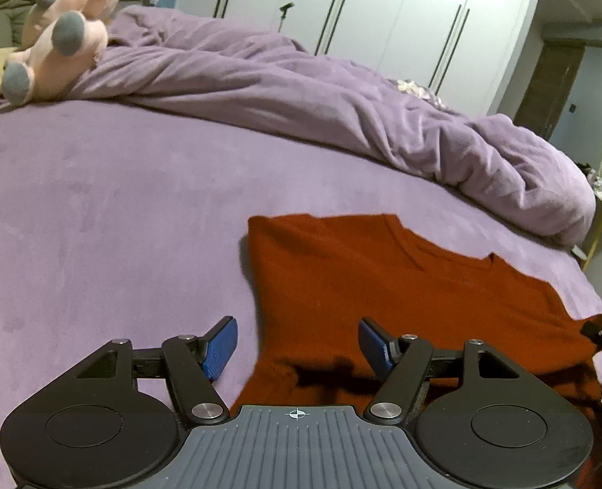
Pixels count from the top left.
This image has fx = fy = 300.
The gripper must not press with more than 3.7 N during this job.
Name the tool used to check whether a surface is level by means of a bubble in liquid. a spirit level
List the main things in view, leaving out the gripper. rust-red garment, purple bed, bunched duvet, plush toy, white cabinets
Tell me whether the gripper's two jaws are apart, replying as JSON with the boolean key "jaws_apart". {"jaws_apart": true}
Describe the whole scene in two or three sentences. A rust-red garment lies folded on a bed with a light purple sheet, just beyond a dark gripper with blue pads. A purple duvet is bunched up along the far side of the bed, and a pale plush toy sits at the upper left. White cabinet doors with long dark handles stand in the background.
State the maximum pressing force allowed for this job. 3.7 N
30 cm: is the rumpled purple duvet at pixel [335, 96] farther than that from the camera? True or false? true
